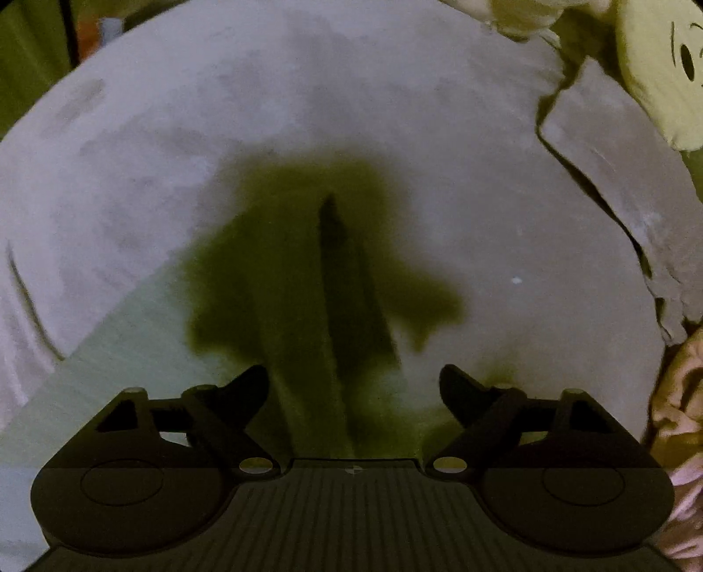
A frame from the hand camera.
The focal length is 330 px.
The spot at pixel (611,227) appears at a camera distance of 9.4 in.
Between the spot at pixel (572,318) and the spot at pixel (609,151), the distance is 6.4 in.
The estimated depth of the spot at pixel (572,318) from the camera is 8.4 in.
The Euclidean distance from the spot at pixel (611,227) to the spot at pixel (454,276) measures 7.9 in.
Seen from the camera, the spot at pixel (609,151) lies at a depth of 8.1 in.
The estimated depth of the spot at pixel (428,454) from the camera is 6.9 in.
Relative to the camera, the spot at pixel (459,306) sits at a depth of 7.5 in.
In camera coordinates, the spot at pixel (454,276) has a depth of 7.6 in.
